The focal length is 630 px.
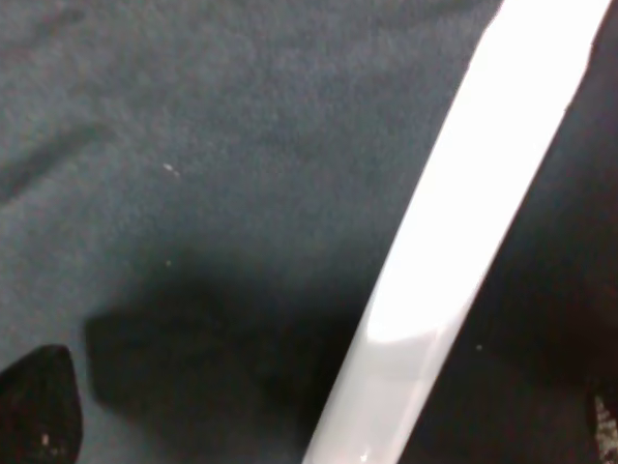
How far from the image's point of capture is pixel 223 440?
118 mm

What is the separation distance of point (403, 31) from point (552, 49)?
22 millimetres

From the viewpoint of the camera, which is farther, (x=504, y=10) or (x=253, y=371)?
(x=253, y=371)

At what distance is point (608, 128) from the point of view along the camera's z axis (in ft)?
0.318

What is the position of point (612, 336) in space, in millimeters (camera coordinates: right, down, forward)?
(51, 18, 107)

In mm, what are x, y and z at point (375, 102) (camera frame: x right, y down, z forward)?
(10, -20, 98)

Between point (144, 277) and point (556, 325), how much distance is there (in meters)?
0.071

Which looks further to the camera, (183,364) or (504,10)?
(183,364)

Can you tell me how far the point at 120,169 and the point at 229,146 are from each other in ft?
0.060

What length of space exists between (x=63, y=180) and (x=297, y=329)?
0.153 feet

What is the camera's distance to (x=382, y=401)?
11.2cm

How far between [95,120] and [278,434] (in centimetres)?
6.4

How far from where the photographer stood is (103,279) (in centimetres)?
10.9

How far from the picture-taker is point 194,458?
0.391ft

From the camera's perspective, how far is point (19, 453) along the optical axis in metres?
0.101

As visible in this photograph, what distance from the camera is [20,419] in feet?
0.333

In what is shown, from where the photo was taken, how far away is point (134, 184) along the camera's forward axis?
10.4 centimetres

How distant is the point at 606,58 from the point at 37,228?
0.308 feet

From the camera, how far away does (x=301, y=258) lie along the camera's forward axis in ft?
0.349

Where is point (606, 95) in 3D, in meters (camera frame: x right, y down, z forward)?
(0.045, -0.020, 0.095)
